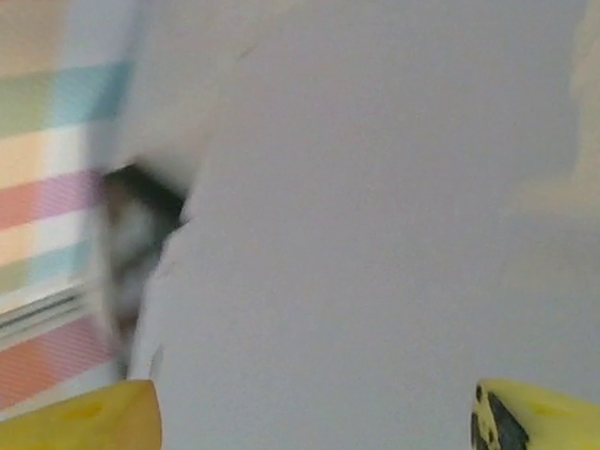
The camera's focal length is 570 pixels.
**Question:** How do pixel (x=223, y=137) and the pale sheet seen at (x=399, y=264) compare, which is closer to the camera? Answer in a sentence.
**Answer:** Of the pale sheet seen at (x=399, y=264) and pixel (x=223, y=137), the one nearer the lens is the pale sheet seen at (x=399, y=264).

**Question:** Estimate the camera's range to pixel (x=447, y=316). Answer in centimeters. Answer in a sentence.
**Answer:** The depth of pixel (x=447, y=316) is 38.2 centimeters.

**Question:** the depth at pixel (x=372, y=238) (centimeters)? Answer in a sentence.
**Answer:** Pixel (x=372, y=238) has a depth from the camera of 41.1 centimeters.

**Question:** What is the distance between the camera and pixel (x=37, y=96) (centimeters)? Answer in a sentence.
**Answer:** The camera sees pixel (x=37, y=96) at a depth of 54.8 centimeters.

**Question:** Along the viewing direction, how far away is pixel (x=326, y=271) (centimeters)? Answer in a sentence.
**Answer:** In this image, the depth of pixel (x=326, y=271) is roughly 44.2 centimeters.

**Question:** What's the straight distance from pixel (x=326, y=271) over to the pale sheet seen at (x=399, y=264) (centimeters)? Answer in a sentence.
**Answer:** Measured in 3D, the distance from pixel (x=326, y=271) to the pale sheet seen at (x=399, y=264) is 6.5 centimeters.

